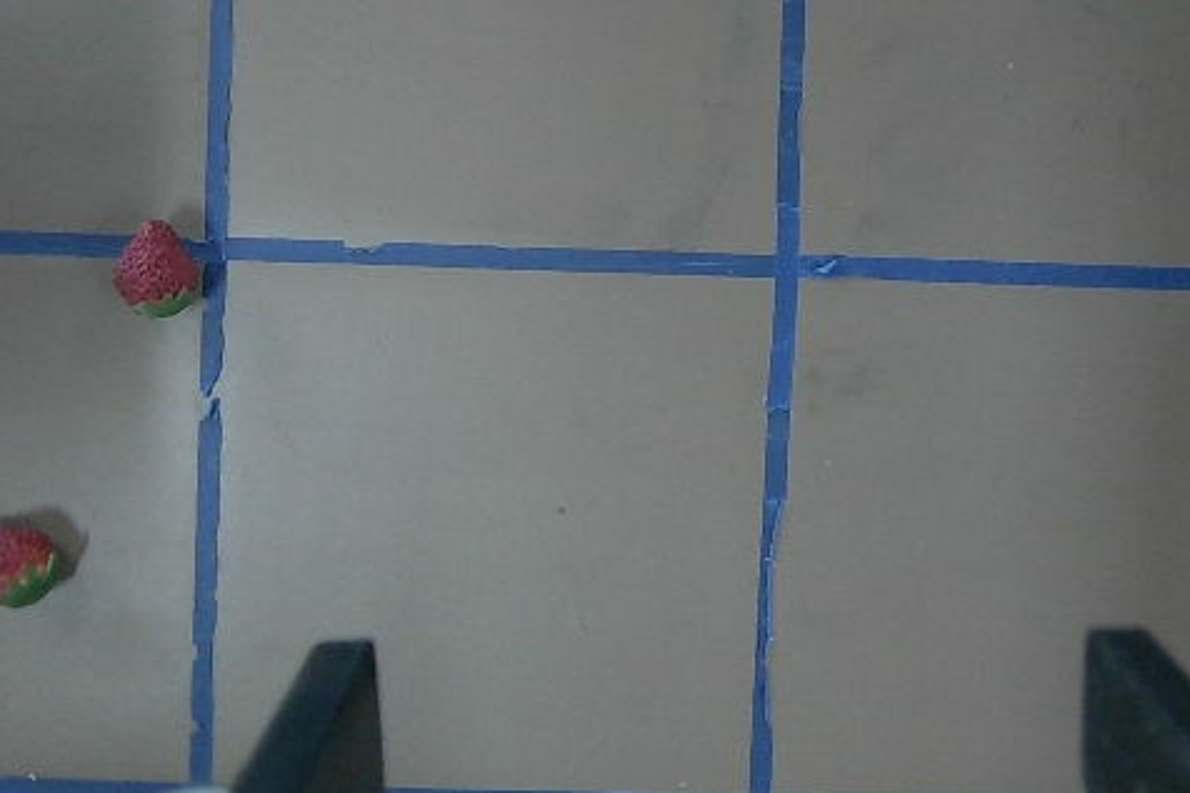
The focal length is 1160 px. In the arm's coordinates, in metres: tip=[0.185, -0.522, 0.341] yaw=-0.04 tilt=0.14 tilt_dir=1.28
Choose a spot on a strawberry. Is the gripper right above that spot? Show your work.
Strawberry: at (158, 276)
Where the gripper would land: (647, 400)
Offset right in the image ≈ -0.198 m
Offset up in the image ≈ 0.057 m
Image right, in the arm's axes = (cos(yaw), sin(yaw)) = (cos(-0.04), sin(-0.04)) = (0.999, -0.040)
Image up, in the arm's axes = (-sin(yaw), cos(yaw)) = (0.040, 0.999)
Move = offset right × image right + offset up × image up = -0.198 × (0.999, -0.040) + 0.057 × (0.040, 0.999) = (-0.196, 0.065) m
Goal = tip + move = (0.185, -0.522) + (-0.196, 0.065) = (-0.011, -0.457) m
Length of the move = √((-0.196)² + 0.065²) = 0.206 m
Lined up (within 0.02 m)? 0.206 ≥ 0.02, so no
